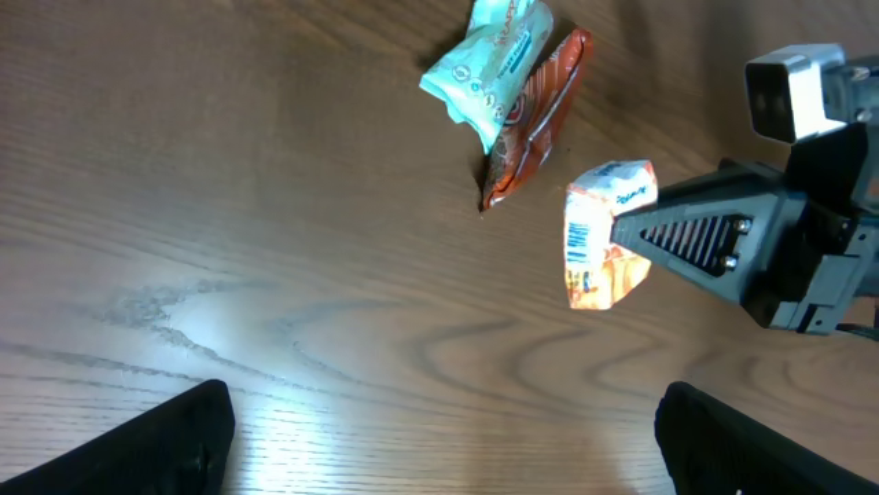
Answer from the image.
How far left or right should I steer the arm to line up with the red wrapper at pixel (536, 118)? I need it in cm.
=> right 7.7cm
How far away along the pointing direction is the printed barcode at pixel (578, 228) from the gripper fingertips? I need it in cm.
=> 14.3cm
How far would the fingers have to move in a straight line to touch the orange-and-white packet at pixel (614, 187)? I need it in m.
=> 0.170m
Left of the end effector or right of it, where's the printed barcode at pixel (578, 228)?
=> right
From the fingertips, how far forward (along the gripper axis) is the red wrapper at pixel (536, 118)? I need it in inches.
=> 12.0in
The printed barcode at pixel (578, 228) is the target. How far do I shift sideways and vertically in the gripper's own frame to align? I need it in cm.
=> right 7.1cm and down 2.1cm
